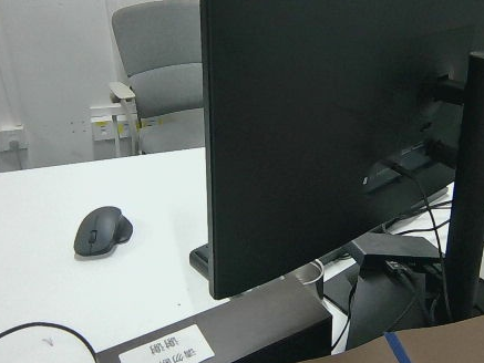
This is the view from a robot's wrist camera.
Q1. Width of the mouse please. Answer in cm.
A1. 8.7 centimeters

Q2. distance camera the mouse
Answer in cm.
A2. 75.4 centimeters

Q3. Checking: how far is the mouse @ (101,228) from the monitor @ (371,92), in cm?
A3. 48.6 centimeters

